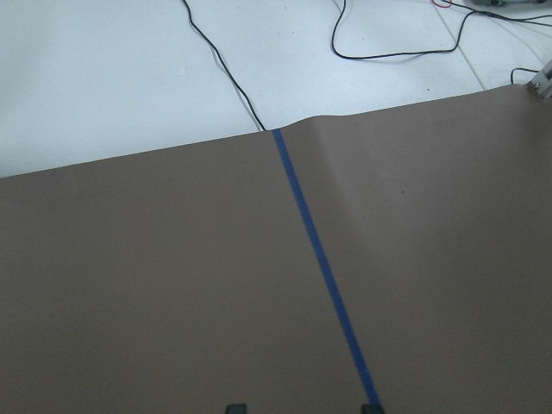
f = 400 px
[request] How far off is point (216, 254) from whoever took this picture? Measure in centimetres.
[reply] The camera is 41.6cm from point (216, 254).
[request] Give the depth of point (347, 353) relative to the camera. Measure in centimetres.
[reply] About 38.8cm from the camera.
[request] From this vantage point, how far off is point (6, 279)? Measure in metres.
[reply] Roughly 0.385m from the viewpoint.
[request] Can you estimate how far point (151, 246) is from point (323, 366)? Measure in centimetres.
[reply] Roughly 20.8cm.
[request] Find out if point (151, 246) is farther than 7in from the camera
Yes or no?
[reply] yes
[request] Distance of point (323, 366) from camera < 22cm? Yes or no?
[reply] no
